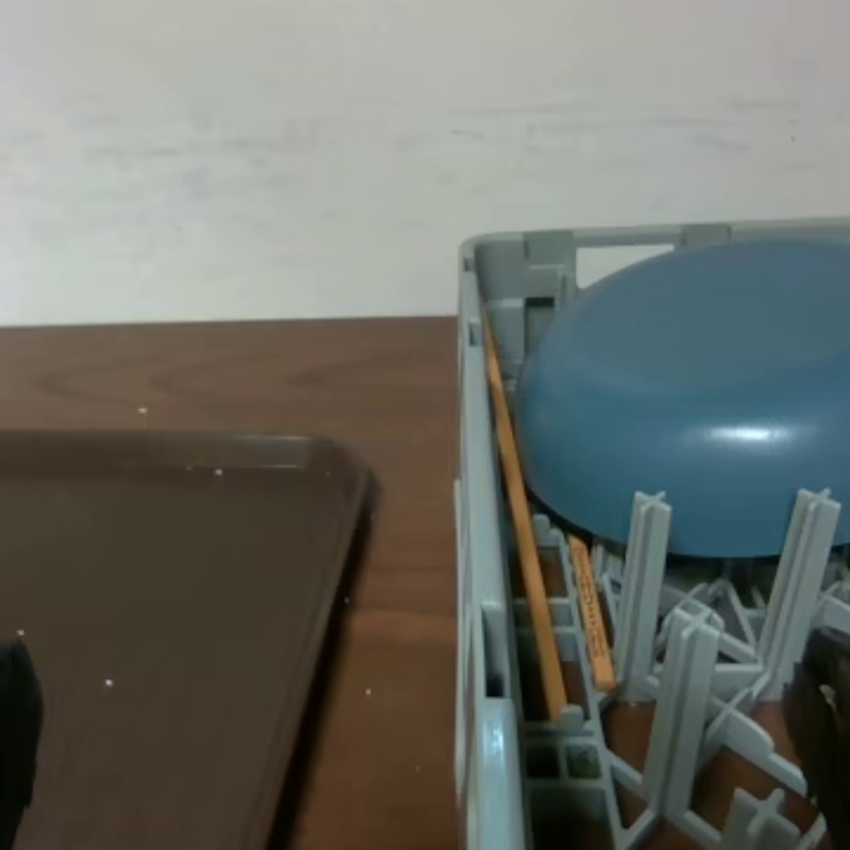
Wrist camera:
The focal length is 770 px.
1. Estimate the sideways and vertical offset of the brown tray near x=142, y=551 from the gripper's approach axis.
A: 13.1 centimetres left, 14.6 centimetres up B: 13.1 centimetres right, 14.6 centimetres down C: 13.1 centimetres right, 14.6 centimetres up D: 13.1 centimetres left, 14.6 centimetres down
D
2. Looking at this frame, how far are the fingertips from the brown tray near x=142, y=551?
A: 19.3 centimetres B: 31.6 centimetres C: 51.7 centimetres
B
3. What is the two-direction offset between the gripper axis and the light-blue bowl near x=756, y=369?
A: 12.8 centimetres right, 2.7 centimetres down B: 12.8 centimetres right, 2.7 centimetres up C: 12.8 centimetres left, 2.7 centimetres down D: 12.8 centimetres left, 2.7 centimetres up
A
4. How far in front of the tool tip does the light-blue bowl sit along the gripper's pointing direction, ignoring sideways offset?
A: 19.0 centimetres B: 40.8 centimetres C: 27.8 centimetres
A
